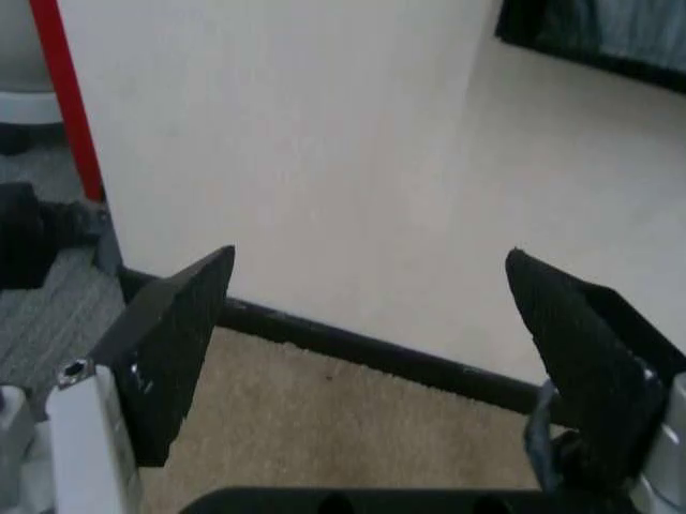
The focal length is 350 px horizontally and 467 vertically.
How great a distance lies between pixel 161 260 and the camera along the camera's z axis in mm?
514

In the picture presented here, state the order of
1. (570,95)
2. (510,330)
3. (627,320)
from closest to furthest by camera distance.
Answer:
(627,320), (570,95), (510,330)

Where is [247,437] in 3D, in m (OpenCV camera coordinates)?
(-0.127, 0.180, 0.467)

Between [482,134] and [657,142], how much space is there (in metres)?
0.166

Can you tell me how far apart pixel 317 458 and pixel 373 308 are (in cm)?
17.3

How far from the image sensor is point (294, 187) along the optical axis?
42.1 centimetres

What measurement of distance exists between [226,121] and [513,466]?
0.549m

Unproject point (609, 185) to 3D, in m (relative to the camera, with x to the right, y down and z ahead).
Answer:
(0.287, -0.059, 0.368)

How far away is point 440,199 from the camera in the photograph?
403 millimetres

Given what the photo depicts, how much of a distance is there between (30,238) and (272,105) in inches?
18.19

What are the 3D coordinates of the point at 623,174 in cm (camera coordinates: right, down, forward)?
(29.4, -6.7, 35.9)

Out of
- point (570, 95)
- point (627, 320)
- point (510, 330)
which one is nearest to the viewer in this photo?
point (627, 320)

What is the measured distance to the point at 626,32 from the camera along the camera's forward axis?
0.251 m

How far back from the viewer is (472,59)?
325mm

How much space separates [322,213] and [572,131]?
0.908ft

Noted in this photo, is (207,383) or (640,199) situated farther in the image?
(207,383)

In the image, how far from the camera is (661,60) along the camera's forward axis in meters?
0.260

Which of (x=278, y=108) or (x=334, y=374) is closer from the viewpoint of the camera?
(x=278, y=108)

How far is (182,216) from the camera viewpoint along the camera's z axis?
46.8 cm

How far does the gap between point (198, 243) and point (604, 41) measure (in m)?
0.471

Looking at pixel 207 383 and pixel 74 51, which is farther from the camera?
pixel 207 383

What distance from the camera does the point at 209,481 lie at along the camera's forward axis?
1.405 feet

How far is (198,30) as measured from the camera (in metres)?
0.344
